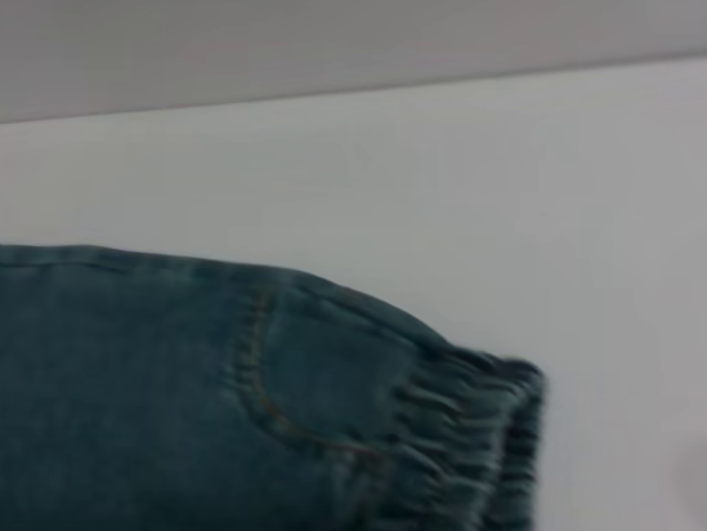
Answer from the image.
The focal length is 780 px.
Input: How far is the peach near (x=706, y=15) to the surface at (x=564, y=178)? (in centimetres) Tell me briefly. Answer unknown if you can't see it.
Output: unknown
Input: Give me the range from the camera to the surface at (x=701, y=464). (in centimetres) Answer in a sentence.
Output: In this image, the depth of the surface at (x=701, y=464) is roughly 29.5 cm.
Input: Where in the image can you see the stitched pocket? Answer unknown if you can't see it.
Output: (x=305, y=384)
